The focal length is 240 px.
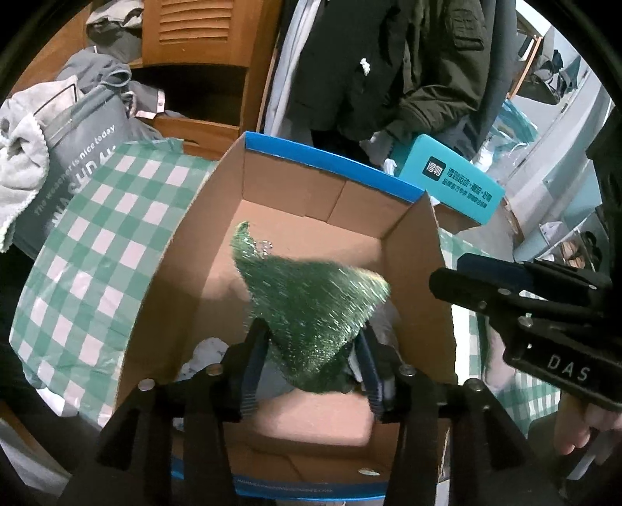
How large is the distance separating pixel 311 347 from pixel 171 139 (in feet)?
1.745

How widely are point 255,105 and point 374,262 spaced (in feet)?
1.994

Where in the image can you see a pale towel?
(20, 156)

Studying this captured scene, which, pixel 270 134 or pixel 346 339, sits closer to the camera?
pixel 346 339

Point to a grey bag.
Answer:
(78, 156)

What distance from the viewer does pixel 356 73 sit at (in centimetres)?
41.2

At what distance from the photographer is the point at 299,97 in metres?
0.446

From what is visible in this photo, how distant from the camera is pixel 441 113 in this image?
391mm

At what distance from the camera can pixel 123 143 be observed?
0.303 m

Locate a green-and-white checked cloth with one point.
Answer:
(97,249)

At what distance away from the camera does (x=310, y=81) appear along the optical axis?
41.3cm

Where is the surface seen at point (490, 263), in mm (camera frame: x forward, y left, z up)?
(125, -119, -1)

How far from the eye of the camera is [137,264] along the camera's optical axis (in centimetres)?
24.2

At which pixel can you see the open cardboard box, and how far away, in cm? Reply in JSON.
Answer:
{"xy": [296, 183], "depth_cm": 28.3}

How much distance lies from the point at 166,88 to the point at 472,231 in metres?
1.590

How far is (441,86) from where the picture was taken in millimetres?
364

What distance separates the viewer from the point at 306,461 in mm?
169

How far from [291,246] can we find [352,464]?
26.6cm

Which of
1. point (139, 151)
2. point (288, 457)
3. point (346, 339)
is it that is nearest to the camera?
point (346, 339)

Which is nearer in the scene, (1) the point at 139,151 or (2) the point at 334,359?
(2) the point at 334,359

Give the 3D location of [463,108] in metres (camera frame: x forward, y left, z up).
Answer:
(0.364, -0.342, 0.341)
